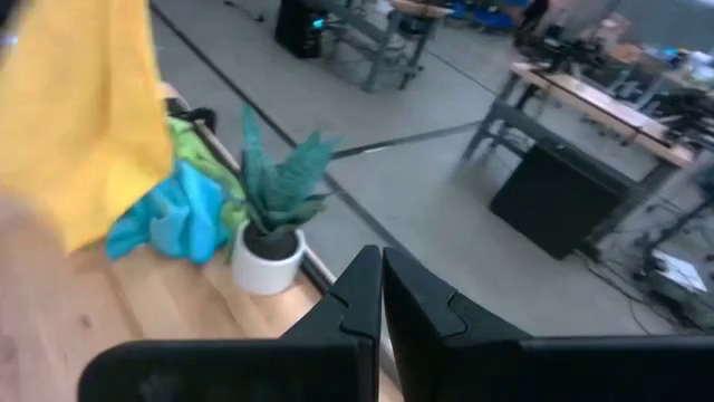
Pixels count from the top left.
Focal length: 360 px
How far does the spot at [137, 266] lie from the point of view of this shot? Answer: 0.498 m
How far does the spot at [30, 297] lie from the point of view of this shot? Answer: 0.423 m
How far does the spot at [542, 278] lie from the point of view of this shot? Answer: 2.247 m
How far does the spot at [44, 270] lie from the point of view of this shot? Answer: 0.451 m
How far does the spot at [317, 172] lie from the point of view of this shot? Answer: 0.495 m
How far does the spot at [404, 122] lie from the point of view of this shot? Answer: 3.318 m
